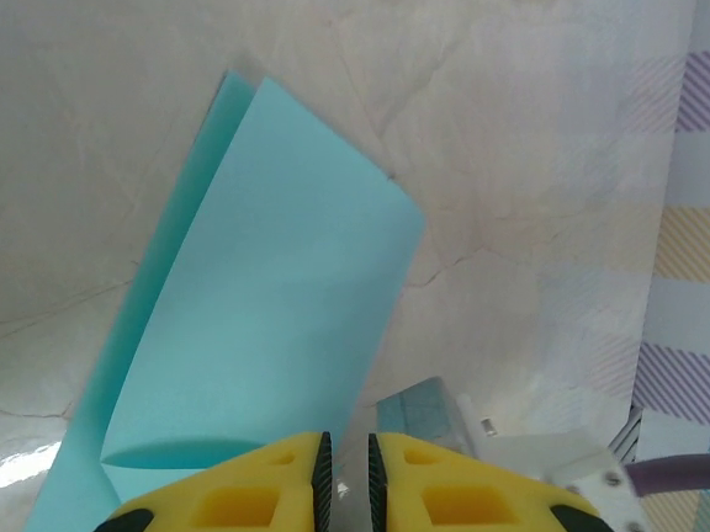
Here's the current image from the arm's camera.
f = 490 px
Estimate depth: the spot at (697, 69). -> About 21.8 inches
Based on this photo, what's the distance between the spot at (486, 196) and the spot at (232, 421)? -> About 6.4 inches
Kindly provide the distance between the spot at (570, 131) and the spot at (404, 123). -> About 6.8 inches
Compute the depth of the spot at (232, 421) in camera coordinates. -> About 5.7 inches
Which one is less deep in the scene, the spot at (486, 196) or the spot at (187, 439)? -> The spot at (187, 439)
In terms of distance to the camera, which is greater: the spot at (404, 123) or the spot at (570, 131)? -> The spot at (570, 131)
